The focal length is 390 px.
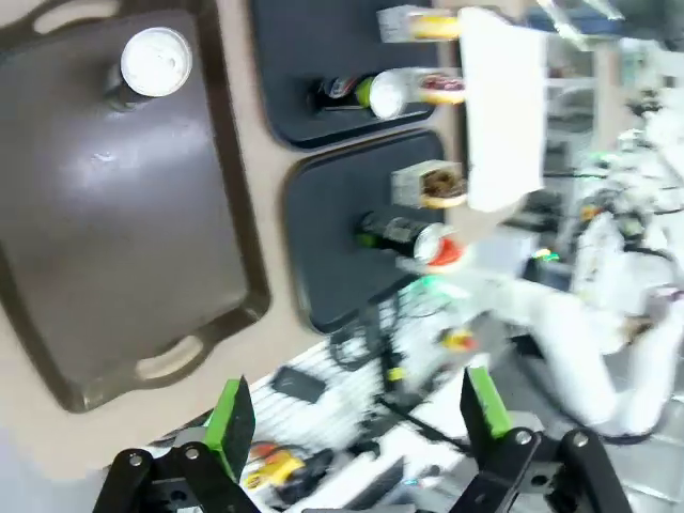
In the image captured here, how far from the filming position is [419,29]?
45.5cm

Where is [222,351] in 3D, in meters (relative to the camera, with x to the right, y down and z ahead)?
(-0.151, 0.114, 0.468)

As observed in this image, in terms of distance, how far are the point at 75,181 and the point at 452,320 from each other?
1.102m

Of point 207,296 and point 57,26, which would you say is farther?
point 207,296

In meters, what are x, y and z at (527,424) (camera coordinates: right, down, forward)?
(0.052, 0.046, 0.094)

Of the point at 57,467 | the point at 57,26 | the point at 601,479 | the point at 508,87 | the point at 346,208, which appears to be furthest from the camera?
the point at 508,87

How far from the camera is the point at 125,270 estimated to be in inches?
14.03

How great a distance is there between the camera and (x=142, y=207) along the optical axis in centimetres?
35.3

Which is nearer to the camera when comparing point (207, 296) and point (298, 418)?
point (207, 296)

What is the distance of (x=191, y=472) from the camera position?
3.52 inches

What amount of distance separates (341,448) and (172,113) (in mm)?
926

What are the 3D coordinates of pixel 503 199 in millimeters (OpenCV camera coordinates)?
(366, -140, 814)

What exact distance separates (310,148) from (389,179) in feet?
0.530

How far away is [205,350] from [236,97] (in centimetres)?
28.7

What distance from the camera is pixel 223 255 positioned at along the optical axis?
1.420ft

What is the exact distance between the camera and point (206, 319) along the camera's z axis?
439 mm

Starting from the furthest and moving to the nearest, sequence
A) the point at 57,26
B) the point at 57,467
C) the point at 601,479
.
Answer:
the point at 57,467, the point at 57,26, the point at 601,479

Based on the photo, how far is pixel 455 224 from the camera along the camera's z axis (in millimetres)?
756

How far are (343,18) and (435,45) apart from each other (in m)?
0.204

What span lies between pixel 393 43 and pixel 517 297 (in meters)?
0.794

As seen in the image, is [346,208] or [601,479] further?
[346,208]

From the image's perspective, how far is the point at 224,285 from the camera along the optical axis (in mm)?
445

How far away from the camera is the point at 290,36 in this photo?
15.83 inches
